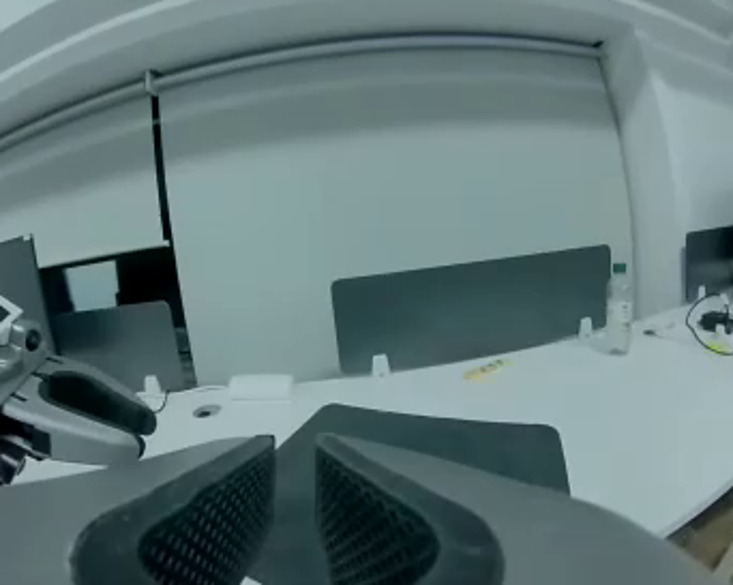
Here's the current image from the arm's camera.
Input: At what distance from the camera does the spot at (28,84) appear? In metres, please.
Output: Roughly 0.592 metres.
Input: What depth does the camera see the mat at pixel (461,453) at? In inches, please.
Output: Roughly 19.1 inches.
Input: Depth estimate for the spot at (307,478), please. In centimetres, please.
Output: Roughly 44.6 centimetres.
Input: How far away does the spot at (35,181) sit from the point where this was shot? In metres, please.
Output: Roughly 0.820 metres.
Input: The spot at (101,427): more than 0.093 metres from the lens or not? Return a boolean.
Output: True
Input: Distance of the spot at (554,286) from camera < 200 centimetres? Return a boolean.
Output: True
